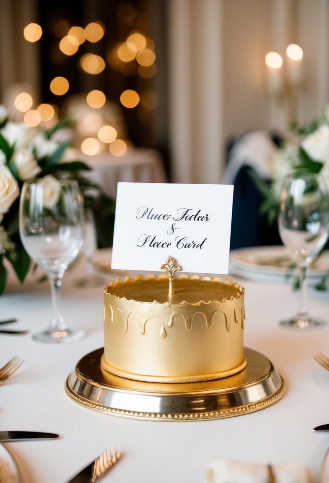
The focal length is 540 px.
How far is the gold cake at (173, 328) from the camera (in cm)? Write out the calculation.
Edge pixels: (104, 328), (244, 328)
Physical span ~ 16.4 cm
Span in pixels = 244 - 104 = 140 px
Distance = focal length * physical span / span in pixels = 540 * 16.4 / 140 = 63.3 cm
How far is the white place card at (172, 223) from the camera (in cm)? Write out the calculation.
Edge pixels: (114, 228), (231, 228)
Physical span ~ 14.8 cm
Span in pixels = 231 - 114 = 117 px
Distance = focal length * physical span / span in pixels = 540 * 14.8 / 117 = 68.3 cm
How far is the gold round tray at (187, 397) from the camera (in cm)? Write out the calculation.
Edge pixels: (64, 384), (284, 384)
Physical span ~ 25.0 cm
Span in pixels = 284 - 64 = 220 px
Distance = focal length * physical span / span in pixels = 540 * 25.0 / 220 = 61.4 cm
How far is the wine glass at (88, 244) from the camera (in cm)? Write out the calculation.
Edge pixels: (90, 211), (78, 287)
Physical span ~ 19.0 cm
Span in pixels = sqrt((90 - 78)**2 + (287 - 211)**2) = 77 px
Distance = focal length * physical span / span in pixels = 540 * 19.0 / 77 = 133.2 cm
